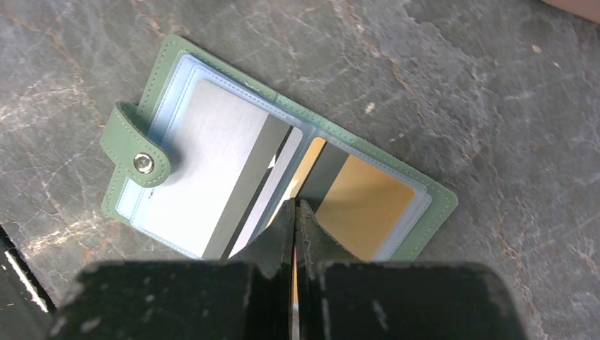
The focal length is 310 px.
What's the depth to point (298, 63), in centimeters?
14.2 cm
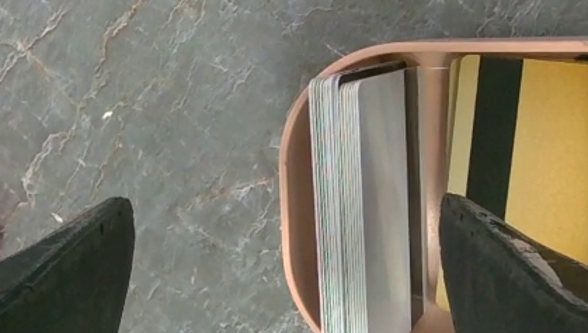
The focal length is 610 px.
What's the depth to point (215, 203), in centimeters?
24.8 cm
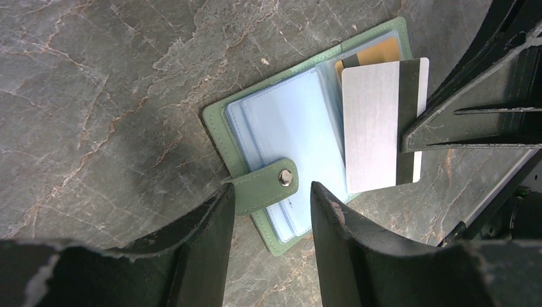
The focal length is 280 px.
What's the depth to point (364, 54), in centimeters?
18.0 cm
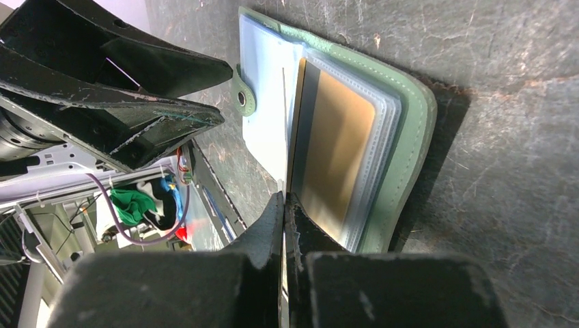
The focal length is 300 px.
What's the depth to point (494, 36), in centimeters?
7.3 cm
